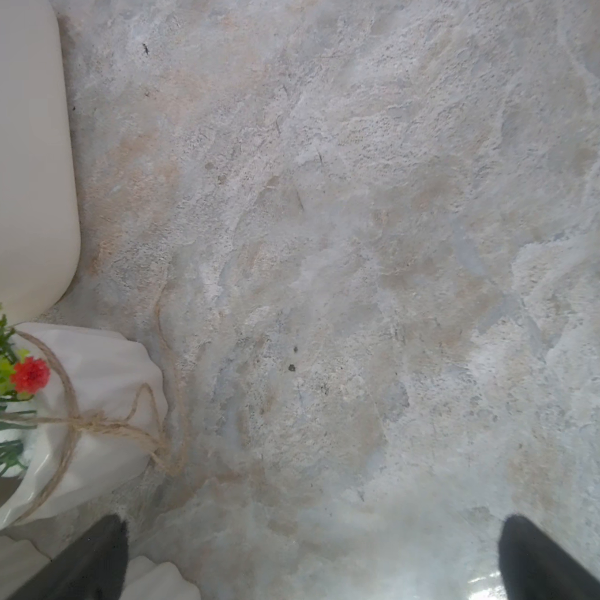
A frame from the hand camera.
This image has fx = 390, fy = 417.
the red-blossomed pot at <109, 367> distance (gripper tips) (mm) = 169
